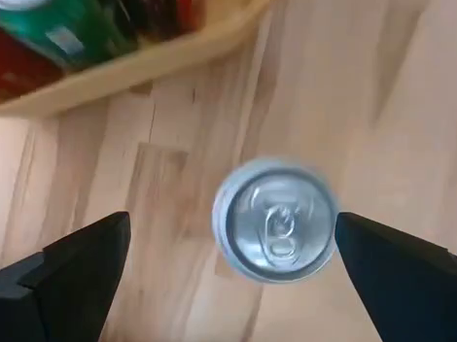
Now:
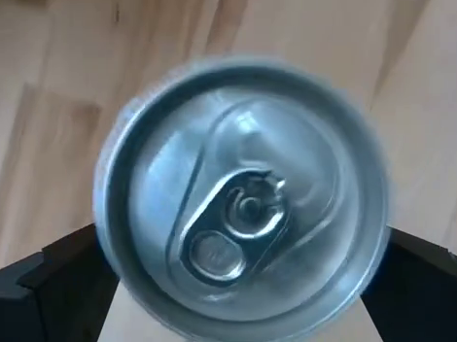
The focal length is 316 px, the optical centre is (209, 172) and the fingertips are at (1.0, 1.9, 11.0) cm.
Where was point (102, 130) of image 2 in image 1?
[189, 168]
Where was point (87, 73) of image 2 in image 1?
[177, 132]
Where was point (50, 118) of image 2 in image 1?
[155, 162]
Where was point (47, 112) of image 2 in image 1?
[153, 159]
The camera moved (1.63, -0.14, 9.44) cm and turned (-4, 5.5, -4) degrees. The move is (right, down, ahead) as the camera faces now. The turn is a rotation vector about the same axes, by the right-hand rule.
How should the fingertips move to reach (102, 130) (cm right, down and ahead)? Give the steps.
Match in image 1: (189, 168)
Lens distortion: small
Without the rotation = (189, 168) rotated by (4, -5.5, 4) degrees = (159, 143)
Disparity in x = 159 - 102 = 57 px
Pixels from centre = 159 - 209 = -50 px
Depth = (focal length * move right - pixels from centre * move ahead) / disparity = (316 * 1.63 - (-50) * 9.44) / 57 = (515.08 - (-472)) / 57 = 987.08 / 57 = 17.3 cm
Right of the camera = (x - centre x) * depth / focal length = (102 - 209) * 17.3 / 316 = -5.9 cm
Down from the camera = (y - centre y) * depth / focal length = (130 - 172) * 17.3 / 316 = -2.3 cm
From the fingertips = (right, down, depth) - fingertips = (-5.9, -2.3, 17.3) - (1.0, 1.9, 11.0) = (-6.9, -4.2, 6.3) cm
Between the fingers? no
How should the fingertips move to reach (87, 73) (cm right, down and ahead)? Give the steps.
Match in image 1: (177, 132)
Lens distortion: small
Without the rotation = (177, 132) rotated by (4, -5.5, 4) degrees = (149, 105)
Disparity in x = 149 - 87 = 62 px
Pixels from centre = 149 - 209 = -60 px
Depth = (focal length * move right - pixels from centre * move ahead) / disparity = (316 * 1.63 - (-60) * 9.44) / 62 = (515.08 - (-566.4)) / 62 = 1081.48 / 62 = 17.4 cm
Right of the camera = (x - centre x) * depth / focal length = (87 - 209) * 17.4 / 316 = -6.7 cm
Down from the camera = (y - centre y) * depth / focal length = (73 - 172) * 17.4 / 316 = -5.5 cm
From the fingertips = (right, down, depth) - fingertips = (-6.7, -5.5, 17.4) - (1.0, 1.9, 11.0) = (-7.7, -7.4, 6.4) cm
Between the fingers? no
